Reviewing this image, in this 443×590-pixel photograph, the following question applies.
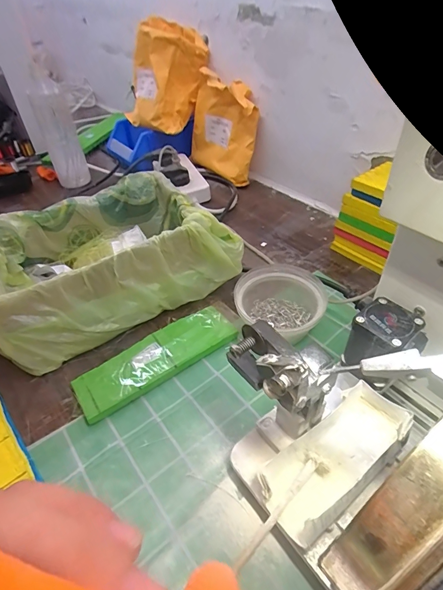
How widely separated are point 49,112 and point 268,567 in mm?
642

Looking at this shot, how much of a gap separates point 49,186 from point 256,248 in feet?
1.529

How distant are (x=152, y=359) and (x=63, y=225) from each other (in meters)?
0.202

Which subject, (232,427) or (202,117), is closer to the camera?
(232,427)

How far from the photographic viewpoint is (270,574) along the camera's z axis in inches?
9.85

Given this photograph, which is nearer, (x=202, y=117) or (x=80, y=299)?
(x=80, y=299)

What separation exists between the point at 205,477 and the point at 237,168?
1.704 ft

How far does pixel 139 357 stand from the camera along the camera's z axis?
0.377m

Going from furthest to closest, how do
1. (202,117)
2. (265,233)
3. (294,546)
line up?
(202,117), (265,233), (294,546)

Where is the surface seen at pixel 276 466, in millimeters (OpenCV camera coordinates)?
(42, 130, 267)

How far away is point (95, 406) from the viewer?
0.337 m

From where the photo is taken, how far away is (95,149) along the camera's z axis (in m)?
0.825

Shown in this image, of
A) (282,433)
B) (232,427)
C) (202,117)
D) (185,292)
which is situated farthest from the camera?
(202,117)

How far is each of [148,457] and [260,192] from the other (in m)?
0.503

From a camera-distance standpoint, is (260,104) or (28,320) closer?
(28,320)

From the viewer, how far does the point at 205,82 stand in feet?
2.063

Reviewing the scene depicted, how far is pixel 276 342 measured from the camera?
0.762ft

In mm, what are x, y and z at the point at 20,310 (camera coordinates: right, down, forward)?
(-195, 15, 340)

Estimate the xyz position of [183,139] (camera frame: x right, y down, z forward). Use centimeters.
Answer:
(-7.4, -30.7, 69.8)

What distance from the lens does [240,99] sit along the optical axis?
557mm

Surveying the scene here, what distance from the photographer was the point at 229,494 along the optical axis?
0.288 metres

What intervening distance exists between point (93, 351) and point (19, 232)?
16.3 centimetres

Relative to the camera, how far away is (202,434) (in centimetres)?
32.6
